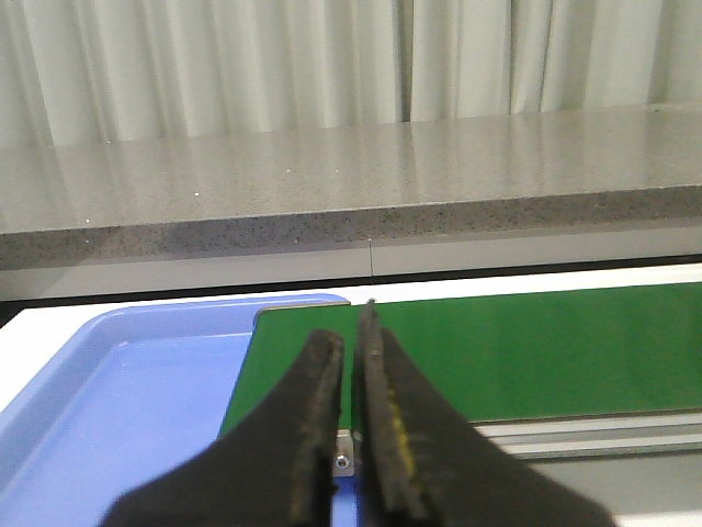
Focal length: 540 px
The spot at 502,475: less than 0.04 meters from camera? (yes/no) No
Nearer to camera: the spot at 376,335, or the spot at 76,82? The spot at 376,335
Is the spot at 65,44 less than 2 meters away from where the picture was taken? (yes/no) Yes
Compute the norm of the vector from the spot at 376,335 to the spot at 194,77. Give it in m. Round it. 1.10 meters
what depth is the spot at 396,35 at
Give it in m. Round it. 1.08 meters
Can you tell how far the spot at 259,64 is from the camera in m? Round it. 1.10 meters
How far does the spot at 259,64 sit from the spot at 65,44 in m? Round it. 0.38 meters
